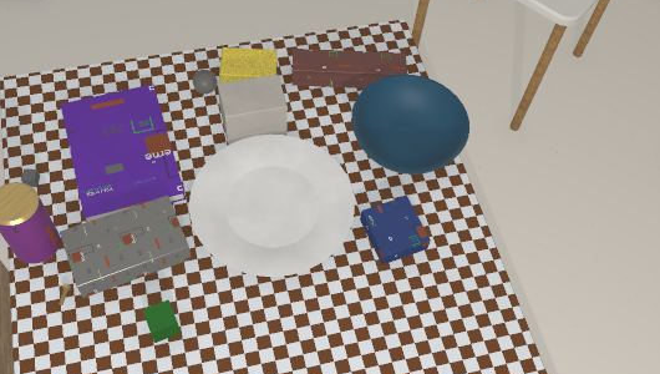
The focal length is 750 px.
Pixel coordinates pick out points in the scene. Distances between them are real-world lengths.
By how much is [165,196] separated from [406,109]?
1.386 ft

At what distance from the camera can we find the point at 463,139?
1.174 meters

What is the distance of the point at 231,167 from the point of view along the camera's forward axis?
1167 millimetres

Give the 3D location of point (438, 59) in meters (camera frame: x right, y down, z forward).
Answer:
(0.337, -0.395, 2.324)

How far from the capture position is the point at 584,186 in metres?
2.108

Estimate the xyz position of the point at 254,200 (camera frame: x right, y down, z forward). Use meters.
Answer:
(-0.115, 0.020, 1.146)

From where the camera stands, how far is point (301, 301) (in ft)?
3.504

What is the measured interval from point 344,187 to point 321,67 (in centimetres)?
22.0

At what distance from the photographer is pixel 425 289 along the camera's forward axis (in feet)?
3.572

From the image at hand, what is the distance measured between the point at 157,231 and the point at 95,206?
11.4 centimetres

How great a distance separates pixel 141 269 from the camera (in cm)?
105.4

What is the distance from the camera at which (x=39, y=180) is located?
114.6 cm

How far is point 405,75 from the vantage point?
4.009 feet

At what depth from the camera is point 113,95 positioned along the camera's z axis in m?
1.216

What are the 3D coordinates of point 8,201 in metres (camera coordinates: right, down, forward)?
(-0.423, 0.019, 0.986)

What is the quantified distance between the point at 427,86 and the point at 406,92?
3.6cm
